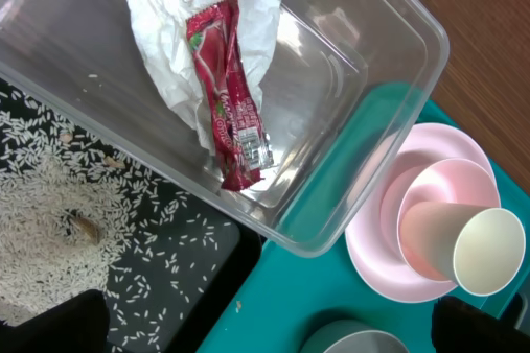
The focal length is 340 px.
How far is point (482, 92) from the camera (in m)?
0.375
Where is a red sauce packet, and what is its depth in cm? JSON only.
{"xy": [242, 147], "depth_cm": 27.0}
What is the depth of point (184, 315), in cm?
31.1
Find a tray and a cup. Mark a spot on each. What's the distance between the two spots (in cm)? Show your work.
Tray: at (299, 292), depth ≈ 34.0 cm
Cup: at (466, 238), depth ≈ 27.5 cm
Gap in the image plane ≈ 14.6 cm
Depth gap = 34.0 − 27.5 = 6.5 cm
Total distance = √(gap in the image plane² + depth gap²) = √(14.6² + 6.5²) = 16.0 cm
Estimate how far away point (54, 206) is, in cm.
26.9
